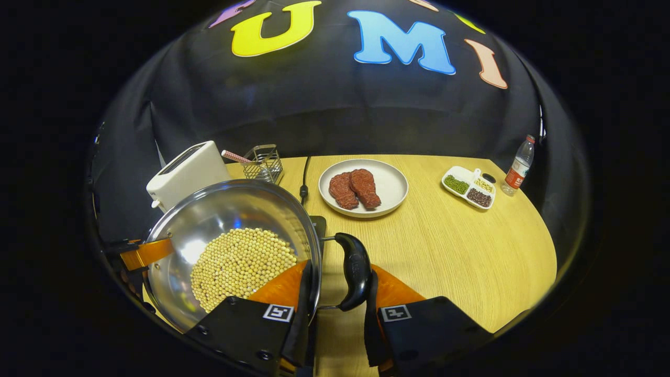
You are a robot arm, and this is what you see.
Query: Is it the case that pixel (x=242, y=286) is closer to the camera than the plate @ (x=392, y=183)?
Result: yes
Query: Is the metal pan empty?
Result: No, it has a pile of small yellowish beans in it.
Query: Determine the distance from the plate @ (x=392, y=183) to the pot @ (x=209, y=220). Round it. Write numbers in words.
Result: forty-one centimetres
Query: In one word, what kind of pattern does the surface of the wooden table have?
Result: Woodgrain
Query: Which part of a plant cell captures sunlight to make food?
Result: The chloroplast
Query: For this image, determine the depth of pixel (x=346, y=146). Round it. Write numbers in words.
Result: fifty-seven centimetres
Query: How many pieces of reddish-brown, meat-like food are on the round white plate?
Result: There are two pieces on the plate.
